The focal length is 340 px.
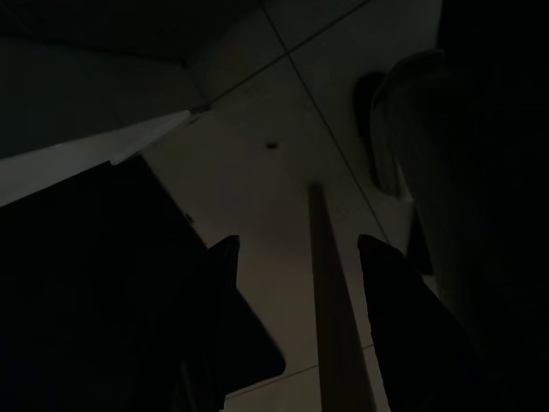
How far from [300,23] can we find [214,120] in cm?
19.7

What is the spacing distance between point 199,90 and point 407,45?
321 mm

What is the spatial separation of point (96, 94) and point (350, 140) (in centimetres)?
39.9

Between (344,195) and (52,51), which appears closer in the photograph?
(52,51)

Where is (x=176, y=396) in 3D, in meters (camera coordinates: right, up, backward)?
(-0.018, -0.035, -0.063)

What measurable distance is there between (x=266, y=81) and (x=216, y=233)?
28.4cm

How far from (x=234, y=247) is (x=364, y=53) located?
0.491 m

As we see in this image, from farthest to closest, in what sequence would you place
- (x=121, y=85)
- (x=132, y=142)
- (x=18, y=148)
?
1. (x=132, y=142)
2. (x=121, y=85)
3. (x=18, y=148)

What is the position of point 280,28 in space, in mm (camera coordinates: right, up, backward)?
(9, 262, -503)

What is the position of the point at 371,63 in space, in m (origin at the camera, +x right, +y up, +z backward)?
(0.146, 0.215, -0.511)

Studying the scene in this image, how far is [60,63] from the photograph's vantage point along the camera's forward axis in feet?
0.763

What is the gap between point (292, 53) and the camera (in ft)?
1.695

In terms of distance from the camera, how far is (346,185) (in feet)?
1.934

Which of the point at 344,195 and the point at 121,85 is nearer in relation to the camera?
the point at 121,85

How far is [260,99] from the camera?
54.8 cm

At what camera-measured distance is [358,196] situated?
596 mm

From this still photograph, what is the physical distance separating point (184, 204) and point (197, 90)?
0.202 meters

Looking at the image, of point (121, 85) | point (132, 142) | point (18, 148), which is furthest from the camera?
point (132, 142)

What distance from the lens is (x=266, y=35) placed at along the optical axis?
508mm

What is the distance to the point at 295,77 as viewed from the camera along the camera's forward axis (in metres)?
0.530

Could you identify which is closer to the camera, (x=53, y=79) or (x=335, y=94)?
(x=53, y=79)

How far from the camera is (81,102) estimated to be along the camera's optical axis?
0.776 feet

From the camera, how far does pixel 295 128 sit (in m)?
0.561
